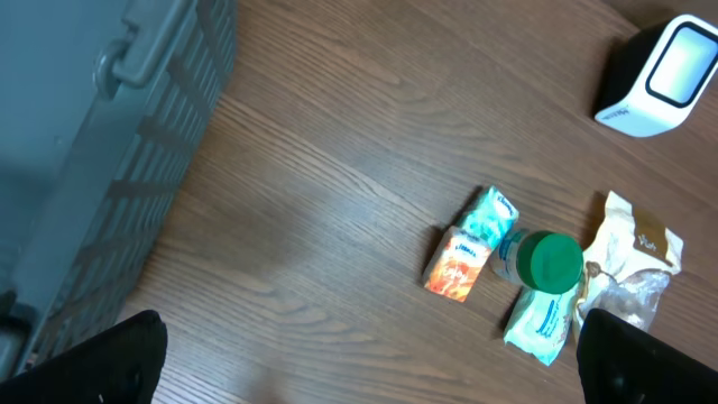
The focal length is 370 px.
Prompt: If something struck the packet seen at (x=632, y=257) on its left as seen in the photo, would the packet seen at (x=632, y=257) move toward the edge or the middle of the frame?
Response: the edge

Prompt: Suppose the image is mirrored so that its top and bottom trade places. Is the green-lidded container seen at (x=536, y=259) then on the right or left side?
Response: right

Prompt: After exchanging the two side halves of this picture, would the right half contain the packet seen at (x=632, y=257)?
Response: no

